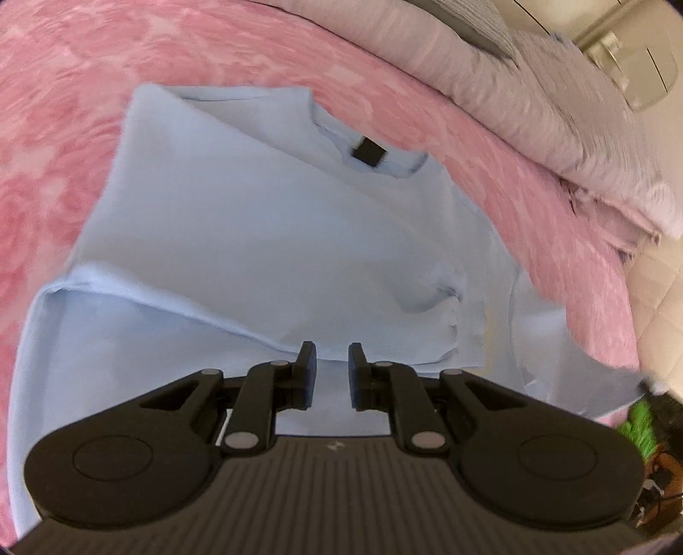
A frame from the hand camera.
(1) Now determine: the spot at [165, 264] or the spot at [188, 108], which is farther from the camera?
Solution: spot at [188, 108]
(2) Compute the depth of the spot at [284, 82] in camera coordinates. I need it in centimeters.
Solution: 32.1
(3) How much farther than the spot at [465, 434] is the spot at [392, 7] from the camera, in centimeters?
Solution: 28.2
(4) Can you tell how far the spot at [159, 245] is from the camera, in centimeters?
Solution: 19.4
(5) Where along the depth axis is the spot at [255, 331], counting from the camera, in centimeters?
Solution: 20.3
(6) So how far is the spot at [255, 331] from the spot at [165, 264], in centimeters?
Solution: 7.5
